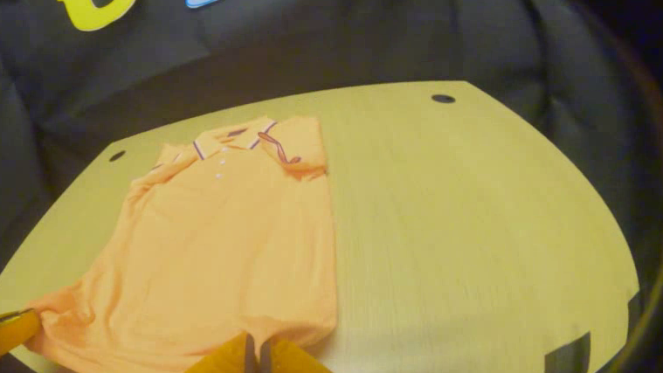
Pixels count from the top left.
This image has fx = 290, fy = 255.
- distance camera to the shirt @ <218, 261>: 270 millimetres
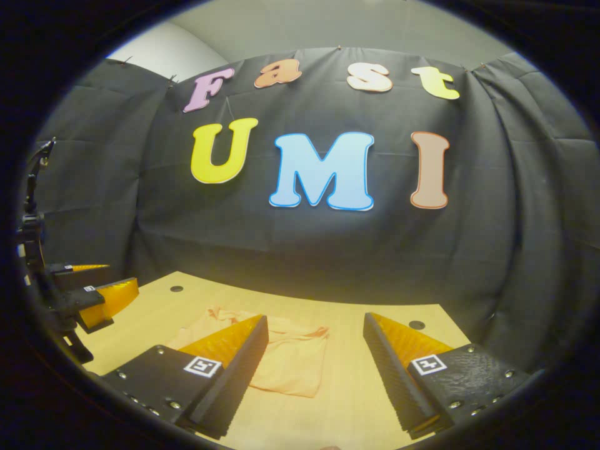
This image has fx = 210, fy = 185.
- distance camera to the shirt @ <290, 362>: 336 millimetres
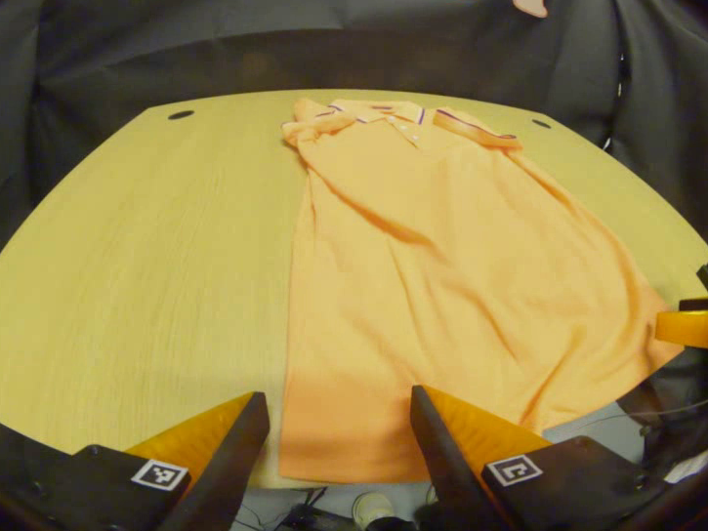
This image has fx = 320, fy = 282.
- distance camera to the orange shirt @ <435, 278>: 233 millimetres
